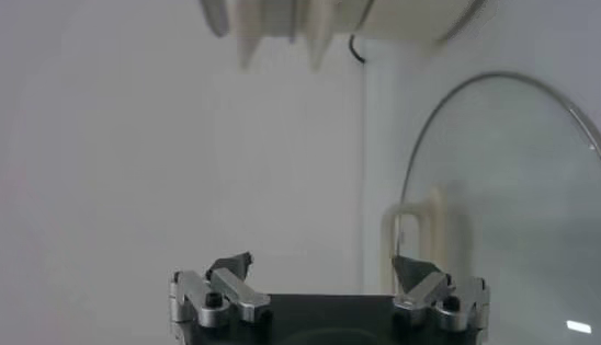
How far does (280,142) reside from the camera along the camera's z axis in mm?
613

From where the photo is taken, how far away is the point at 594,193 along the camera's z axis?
0.586 feet

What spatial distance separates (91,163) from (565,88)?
627 millimetres

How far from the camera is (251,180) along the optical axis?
603 millimetres

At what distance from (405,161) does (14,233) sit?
1.969 feet

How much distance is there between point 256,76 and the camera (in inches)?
24.58

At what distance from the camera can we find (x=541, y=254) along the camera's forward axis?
0.696 ft

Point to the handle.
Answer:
[417,227]

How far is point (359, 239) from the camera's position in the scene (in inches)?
23.65

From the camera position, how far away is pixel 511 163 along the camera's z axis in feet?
0.789

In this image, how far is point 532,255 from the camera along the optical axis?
219 mm

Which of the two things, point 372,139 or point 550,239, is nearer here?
point 550,239

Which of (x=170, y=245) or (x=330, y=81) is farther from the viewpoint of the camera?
(x=330, y=81)

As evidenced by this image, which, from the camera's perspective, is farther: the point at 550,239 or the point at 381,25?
the point at 381,25

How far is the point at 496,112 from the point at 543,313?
137 mm

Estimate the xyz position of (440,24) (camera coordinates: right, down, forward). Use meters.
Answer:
(0.119, -0.125, 0.302)

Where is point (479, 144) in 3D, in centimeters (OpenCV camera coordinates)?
(14.0, -2.2, 27.7)

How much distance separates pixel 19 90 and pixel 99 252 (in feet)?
0.982
